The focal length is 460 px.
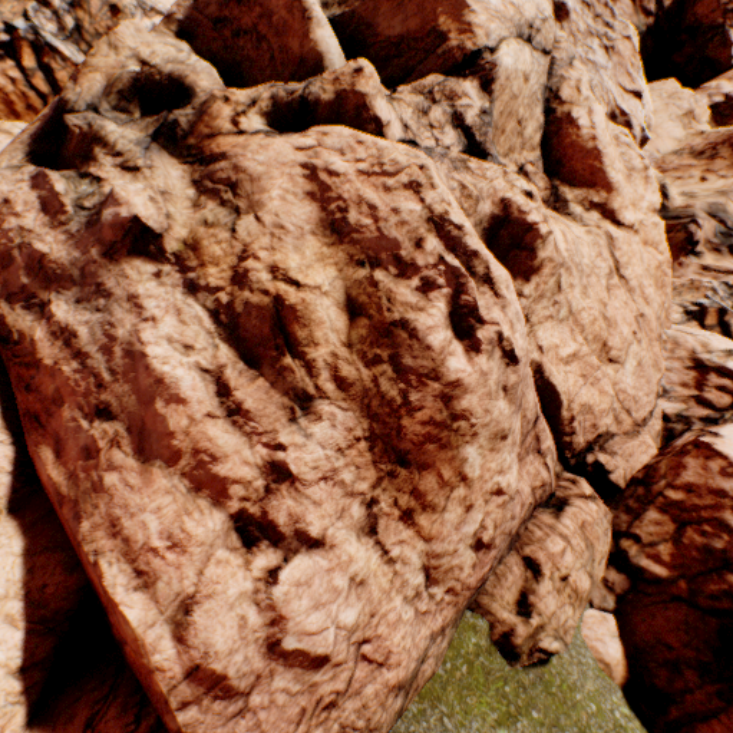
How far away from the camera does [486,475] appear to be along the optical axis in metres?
5.31

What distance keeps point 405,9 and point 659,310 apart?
25.5 feet

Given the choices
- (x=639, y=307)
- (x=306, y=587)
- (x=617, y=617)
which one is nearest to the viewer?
(x=306, y=587)

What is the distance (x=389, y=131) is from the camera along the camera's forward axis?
693cm

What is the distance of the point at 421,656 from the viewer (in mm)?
5264

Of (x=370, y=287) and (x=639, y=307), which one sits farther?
(x=639, y=307)

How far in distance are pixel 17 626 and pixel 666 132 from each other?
75.9 feet

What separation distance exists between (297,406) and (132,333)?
2046 mm

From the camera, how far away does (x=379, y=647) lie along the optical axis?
16.5 ft

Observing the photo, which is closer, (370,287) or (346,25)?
(370,287)

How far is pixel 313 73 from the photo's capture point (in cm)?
794

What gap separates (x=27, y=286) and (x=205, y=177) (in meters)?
2.65

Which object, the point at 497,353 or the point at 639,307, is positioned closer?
the point at 497,353

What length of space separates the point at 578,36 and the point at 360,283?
504 inches

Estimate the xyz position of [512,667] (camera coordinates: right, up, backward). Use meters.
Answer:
(1.88, -3.87, -5.63)

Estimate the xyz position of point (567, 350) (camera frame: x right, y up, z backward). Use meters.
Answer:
(3.39, 0.26, -7.55)

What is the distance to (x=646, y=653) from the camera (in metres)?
6.07

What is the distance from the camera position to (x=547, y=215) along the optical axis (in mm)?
7398

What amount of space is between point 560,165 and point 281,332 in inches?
286

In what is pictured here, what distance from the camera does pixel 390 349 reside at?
5.03 metres

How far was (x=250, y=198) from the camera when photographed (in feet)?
19.7

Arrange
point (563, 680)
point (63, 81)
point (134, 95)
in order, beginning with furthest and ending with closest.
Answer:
point (63, 81), point (134, 95), point (563, 680)

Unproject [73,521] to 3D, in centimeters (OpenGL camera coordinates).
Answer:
(-312, -167, -505)
